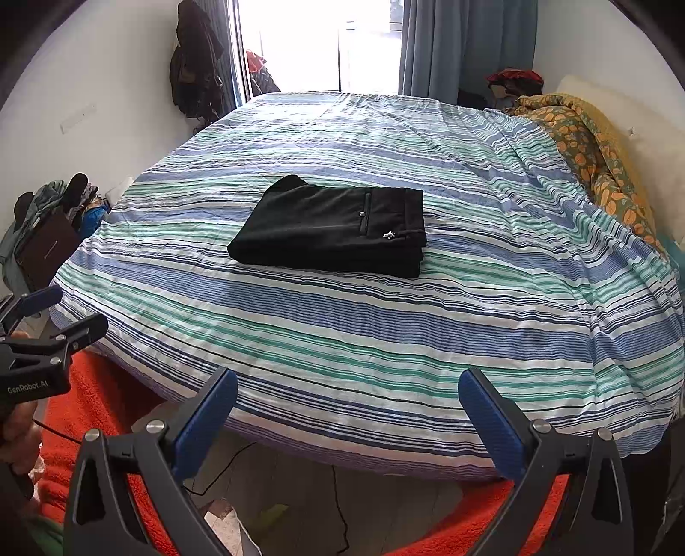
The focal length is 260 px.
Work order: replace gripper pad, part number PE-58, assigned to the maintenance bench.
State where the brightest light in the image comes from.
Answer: The overexposed window at the back
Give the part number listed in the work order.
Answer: PE-58
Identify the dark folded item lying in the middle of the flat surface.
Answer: It is a folded black garment with a zippered pocket and a small light-coloured logo.
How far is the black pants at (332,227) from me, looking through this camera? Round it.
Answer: around 0.44 m
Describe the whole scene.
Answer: A bedroom is seen from above the foot of a bed, with gripper fingers in the foreground and a folded dark garment on the striped bedding. Curtains frame a bright window at the back, and clothes and bags are piled around the edges of the room.
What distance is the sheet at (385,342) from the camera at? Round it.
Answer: around 0.34 m
